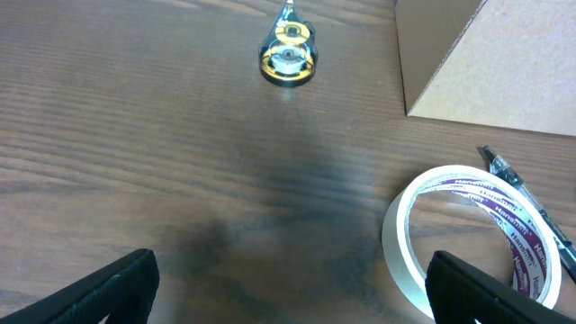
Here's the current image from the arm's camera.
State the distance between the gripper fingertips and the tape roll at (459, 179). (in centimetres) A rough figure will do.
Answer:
14 centimetres
